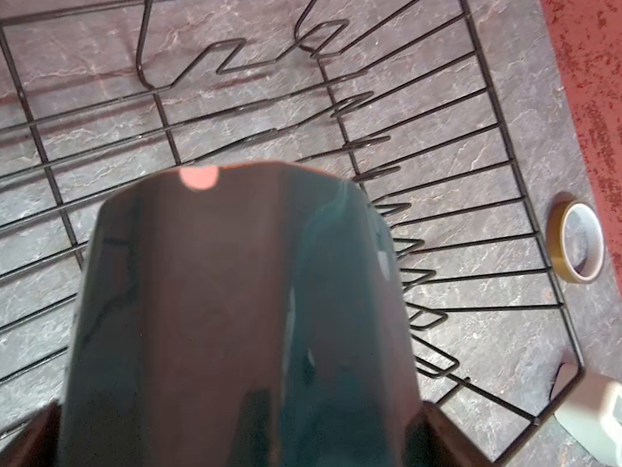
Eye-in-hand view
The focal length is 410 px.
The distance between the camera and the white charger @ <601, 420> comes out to 0.49 m.
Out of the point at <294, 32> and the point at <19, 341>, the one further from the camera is the point at <294, 32>.
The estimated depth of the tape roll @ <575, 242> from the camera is 0.57 m.
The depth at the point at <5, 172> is 0.22 m.
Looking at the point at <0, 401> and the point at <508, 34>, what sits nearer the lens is the point at <0, 401>.
